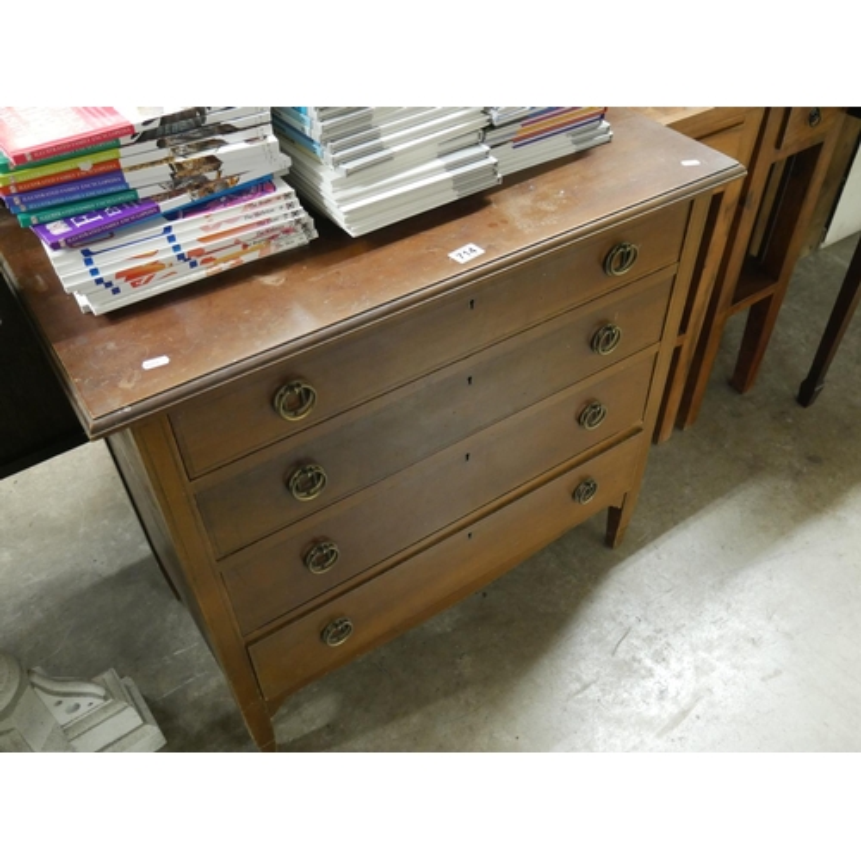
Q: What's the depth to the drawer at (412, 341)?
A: approx. 1.54 meters
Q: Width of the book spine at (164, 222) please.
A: approx. 0.02 meters
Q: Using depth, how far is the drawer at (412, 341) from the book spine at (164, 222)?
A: approx. 0.34 meters
